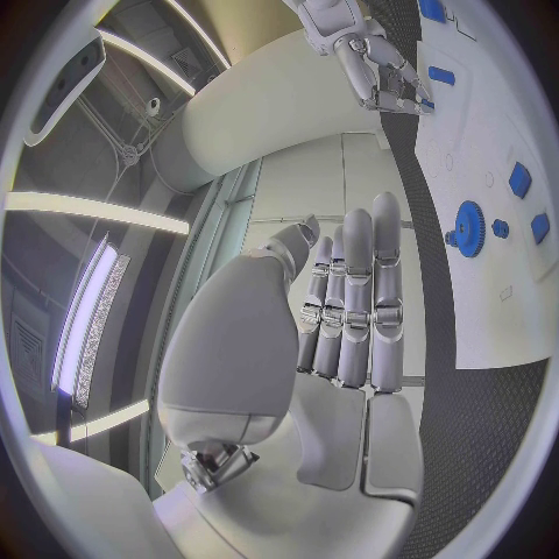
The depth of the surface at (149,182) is 135 cm.
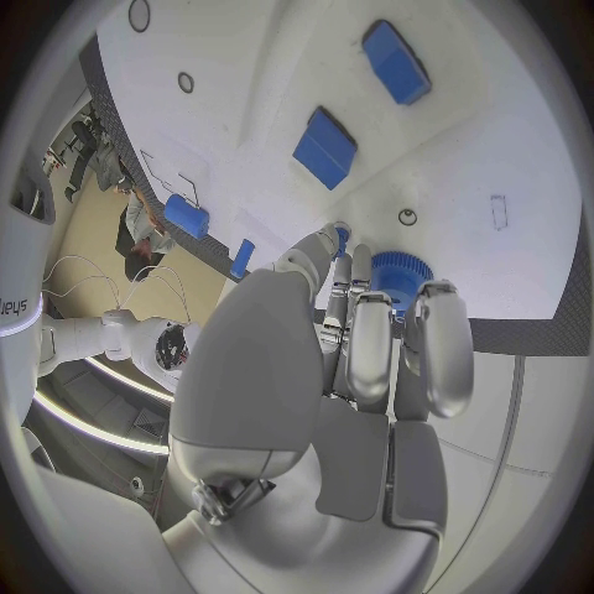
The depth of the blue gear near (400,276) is 11 cm.
